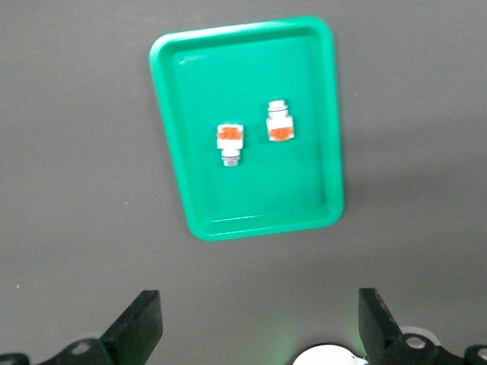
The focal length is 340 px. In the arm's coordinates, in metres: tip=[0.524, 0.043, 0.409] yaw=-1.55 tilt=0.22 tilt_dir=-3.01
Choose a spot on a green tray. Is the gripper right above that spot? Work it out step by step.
Green tray: pixel (219, 75)
Going straight down, the gripper lands at: (269, 145)
Error right in the picture ~ -0.074 m
Error up in the picture ~ 0.112 m
Picture right, in the arm's axes = (cos(yaw), sin(yaw)) = (cos(-1.55), sin(-1.55)) = (0.021, -1.000)
Picture up, in the arm's axes = (-sin(yaw), cos(yaw)) = (1.000, 0.021)
Move = error right * picture right + error up * picture up = -0.074 * (0.021, -1.000) + 0.112 * (1.000, 0.021) = (0.110, 0.076) m
New position = tip + move = (0.524, 0.043) + (0.110, 0.076) = (0.634, 0.119) m
Distance to move = sqrt(0.110**2 + 0.076**2) = 0.134 m
Lined up (within 0.02 m)? 0.134 >= 0.02, so no
